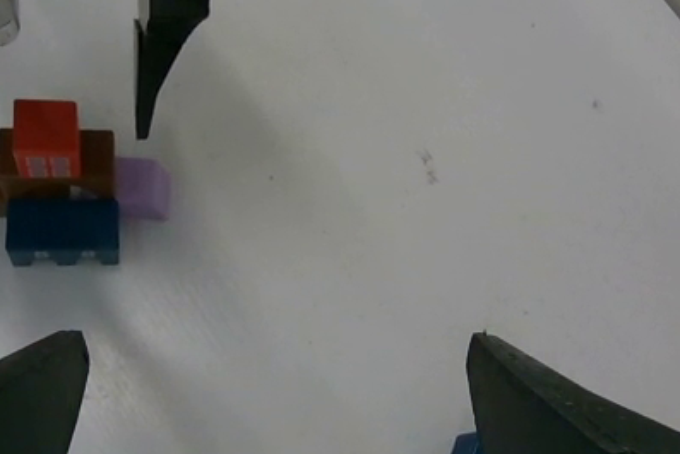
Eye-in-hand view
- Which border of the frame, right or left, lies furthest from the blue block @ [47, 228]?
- right
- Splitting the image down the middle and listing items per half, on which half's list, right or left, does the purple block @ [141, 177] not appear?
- right
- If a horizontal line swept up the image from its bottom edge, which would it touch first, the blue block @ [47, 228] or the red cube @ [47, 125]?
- the blue block
